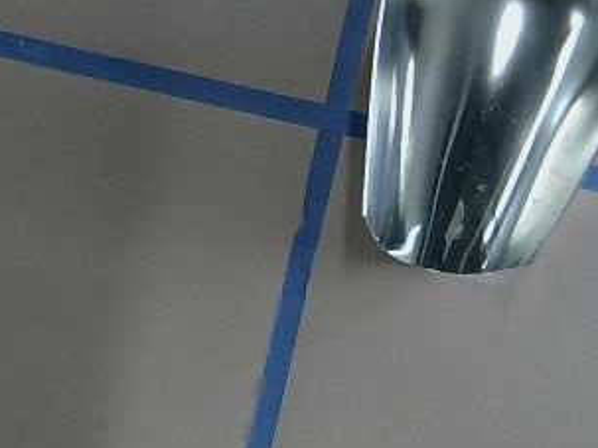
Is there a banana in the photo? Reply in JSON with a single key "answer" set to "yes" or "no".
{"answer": "no"}
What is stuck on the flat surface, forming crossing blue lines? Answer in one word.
Tape
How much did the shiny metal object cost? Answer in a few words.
Can't tell from the photo.
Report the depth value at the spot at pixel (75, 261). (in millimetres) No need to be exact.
350
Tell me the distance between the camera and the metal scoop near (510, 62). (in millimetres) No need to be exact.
330
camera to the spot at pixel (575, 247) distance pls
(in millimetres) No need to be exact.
366
